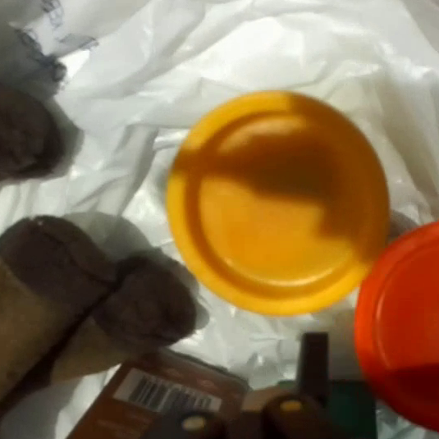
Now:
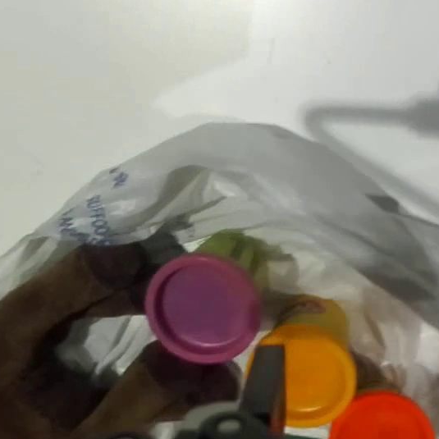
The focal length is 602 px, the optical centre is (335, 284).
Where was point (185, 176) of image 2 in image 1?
out of view
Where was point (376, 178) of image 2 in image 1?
out of view
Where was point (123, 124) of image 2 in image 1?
out of view
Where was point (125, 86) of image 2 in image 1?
out of view
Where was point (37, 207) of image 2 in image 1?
out of view
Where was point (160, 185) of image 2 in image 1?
out of view
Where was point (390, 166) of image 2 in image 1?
out of view
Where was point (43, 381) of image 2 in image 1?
out of view
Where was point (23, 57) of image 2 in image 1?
out of view
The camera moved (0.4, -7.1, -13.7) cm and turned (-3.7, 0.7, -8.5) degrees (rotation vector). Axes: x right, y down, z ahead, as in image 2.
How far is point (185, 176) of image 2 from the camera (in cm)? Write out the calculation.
Match in image 1: out of view, so can't triangulate
Depth by eye ≈ 23.8 cm
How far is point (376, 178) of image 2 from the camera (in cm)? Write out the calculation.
Match in image 1: out of view, so can't triangulate
Depth by eye ≈ 28.9 cm
